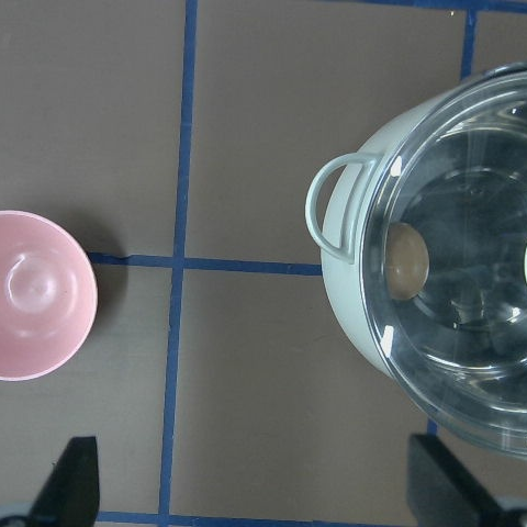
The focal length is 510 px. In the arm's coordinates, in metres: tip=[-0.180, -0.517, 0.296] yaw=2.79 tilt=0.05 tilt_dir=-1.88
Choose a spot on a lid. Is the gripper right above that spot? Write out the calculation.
Lid: at (460, 253)
Going straight down, the gripper lands at: (225, 311)
Offset right in the image ≈ 0.193 m
Offset up in the image ≈ 0.052 m
Image right, in the arm's axes = (cos(yaw), sin(yaw)) = (cos(2.79), sin(2.79)) = (-0.939, 0.344)
Image up, in the arm's axes = (-sin(yaw), cos(yaw)) = (-0.344, -0.939)
Move = offset right · image right + offset up · image up = 0.193 · (-0.939, 0.344) + 0.052 · (-0.344, -0.939) = (-0.199, 0.018) m
Goal = tip + move = (-0.180, -0.517) + (-0.199, 0.018) = (-0.379, -0.499) m
Length of the move = √((-0.199)² + 0.018²) = 0.200 m
Lined up (within 0.02 m)? 0.200 ≥ 0.02, so no
